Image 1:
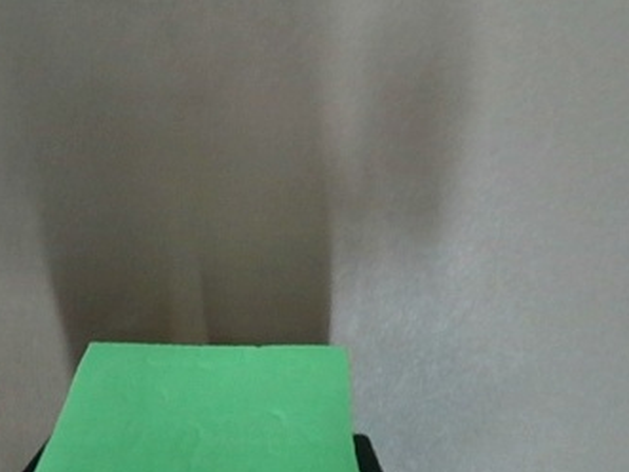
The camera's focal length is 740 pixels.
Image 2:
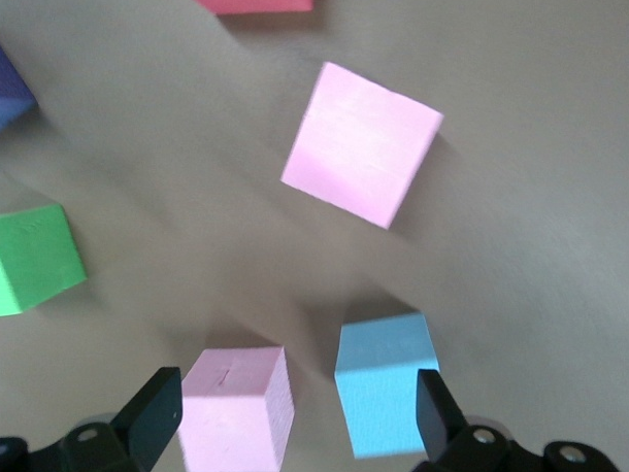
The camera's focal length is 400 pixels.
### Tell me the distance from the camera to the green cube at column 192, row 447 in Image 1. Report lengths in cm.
That's 13.7cm.

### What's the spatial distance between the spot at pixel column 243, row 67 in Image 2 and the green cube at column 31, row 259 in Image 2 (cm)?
Around 18.6cm, point to point.

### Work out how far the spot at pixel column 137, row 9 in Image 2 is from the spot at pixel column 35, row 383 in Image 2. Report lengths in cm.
Roughly 31.1cm in a straight line.

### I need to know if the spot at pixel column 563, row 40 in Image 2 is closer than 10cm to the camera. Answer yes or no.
No

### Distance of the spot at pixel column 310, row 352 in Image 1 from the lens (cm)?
Around 16.6cm.

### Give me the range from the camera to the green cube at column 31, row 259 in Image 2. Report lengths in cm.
I'd say 26.4cm.

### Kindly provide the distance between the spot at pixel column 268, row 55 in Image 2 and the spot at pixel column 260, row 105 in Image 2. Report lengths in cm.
Looks like 3.0cm.

